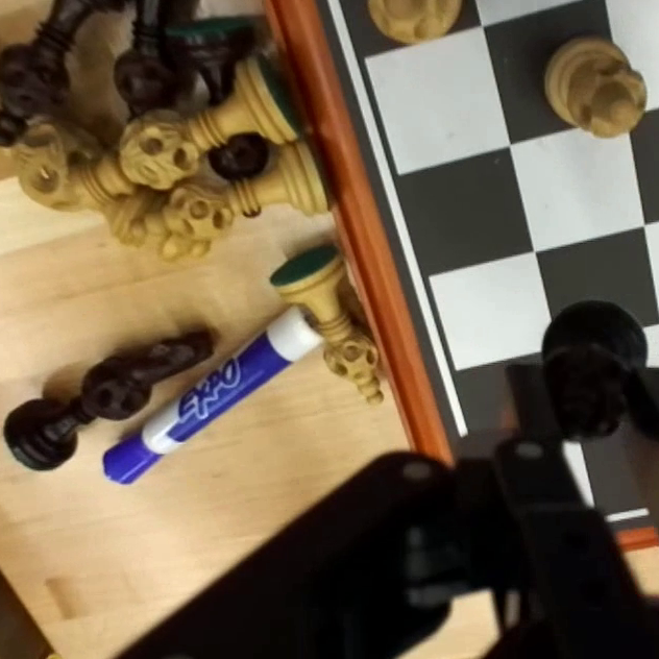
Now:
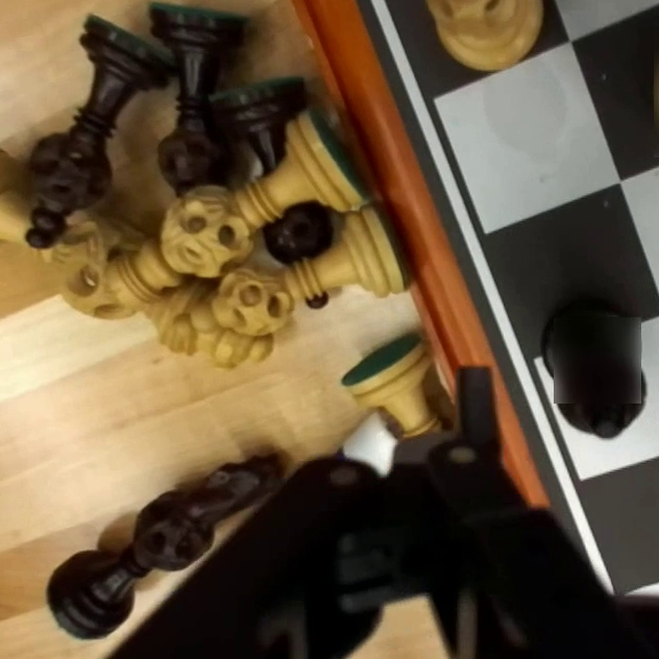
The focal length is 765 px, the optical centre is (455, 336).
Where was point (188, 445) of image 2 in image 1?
[129, 318]
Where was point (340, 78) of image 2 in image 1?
[284, 27]
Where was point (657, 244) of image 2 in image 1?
[533, 197]
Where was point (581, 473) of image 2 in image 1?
[457, 365]
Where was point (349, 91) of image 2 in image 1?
[292, 39]
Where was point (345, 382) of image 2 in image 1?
[273, 281]
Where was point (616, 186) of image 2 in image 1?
[506, 148]
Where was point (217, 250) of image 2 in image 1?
[171, 170]
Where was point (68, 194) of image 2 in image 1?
[31, 102]
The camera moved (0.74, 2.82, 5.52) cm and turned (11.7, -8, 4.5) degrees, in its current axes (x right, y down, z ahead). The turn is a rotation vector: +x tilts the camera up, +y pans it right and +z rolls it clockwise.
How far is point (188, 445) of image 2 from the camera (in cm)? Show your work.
In image 1: (129, 318)
Lens distortion: small
Corrected for the turn = (129, 318) rotated by (-11.7, 8, -4.5) degrees = (250, 494)
Parallax in x = 250 - 188 = 62 px
Pixels from centre = 250 - 455 = -205 px
Depth = (focal length * move right - pixels from centre * move ahead) / parallax = (765 * 0.74 - (-205) * 5.52) / 62 = (566.1 - (-1131.6)) / 62 = 1697.7 / 62 = 27.4 cm
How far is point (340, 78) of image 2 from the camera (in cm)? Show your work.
In image 1: (284, 27)
Lens distortion: small
Corrected for the turn = (284, 27) rotated by (-11.7, 8, -4.5) degrees = (384, 211)
Parallax in y = 211 - 78 = 133 px
Pixels from centre = 211 - 336 = -125 px
Depth = (focal length * move down - pixels from centre * move ahead) / parallax = (765 * 2.82 - (-125) * 5.52) / 133 = (2157.3 - (-690)) / 133 = 2847.3 / 133 = 21.4 cm
